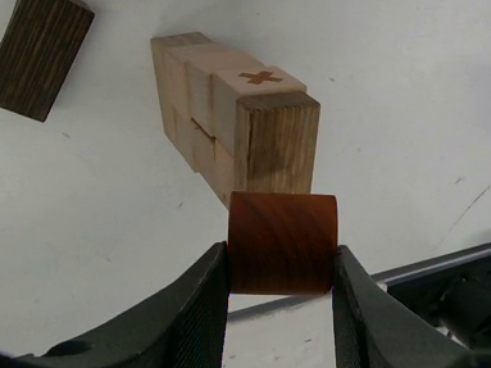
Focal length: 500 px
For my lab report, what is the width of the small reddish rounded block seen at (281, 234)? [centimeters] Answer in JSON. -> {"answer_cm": 2.9}
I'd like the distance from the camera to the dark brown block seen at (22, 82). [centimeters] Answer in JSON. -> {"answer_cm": 23.4}
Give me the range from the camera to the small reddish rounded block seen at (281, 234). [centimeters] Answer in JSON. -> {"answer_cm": 13.6}
